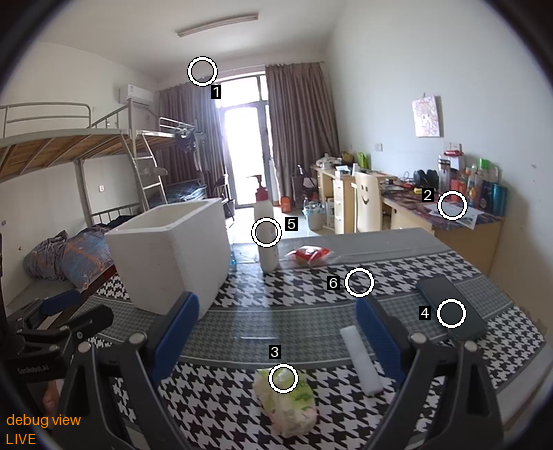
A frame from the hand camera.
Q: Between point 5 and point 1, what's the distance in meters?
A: About 4.307 metres.
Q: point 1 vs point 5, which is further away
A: Point 1.
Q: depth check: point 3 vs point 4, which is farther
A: Point 4.
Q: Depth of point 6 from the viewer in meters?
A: About 0.368 metres.
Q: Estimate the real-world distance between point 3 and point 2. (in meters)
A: About 1.054 metres.
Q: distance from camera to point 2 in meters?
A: About 0.752 metres.
